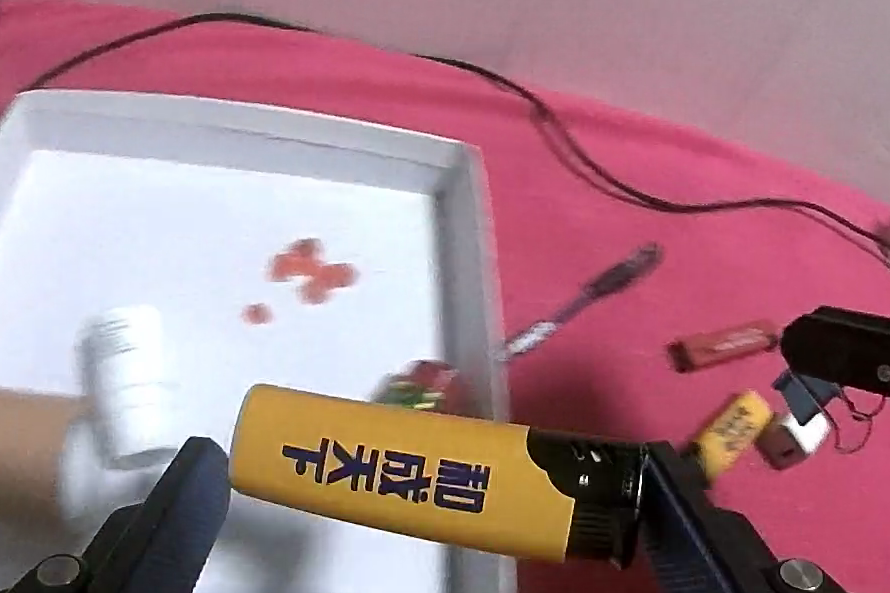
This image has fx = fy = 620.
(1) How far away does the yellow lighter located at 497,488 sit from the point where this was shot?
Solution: 4.1 inches
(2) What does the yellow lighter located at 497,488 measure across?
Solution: 0.9 inches
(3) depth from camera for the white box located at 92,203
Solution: 11.3 inches
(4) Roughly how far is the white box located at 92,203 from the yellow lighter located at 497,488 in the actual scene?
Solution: 10.8 inches
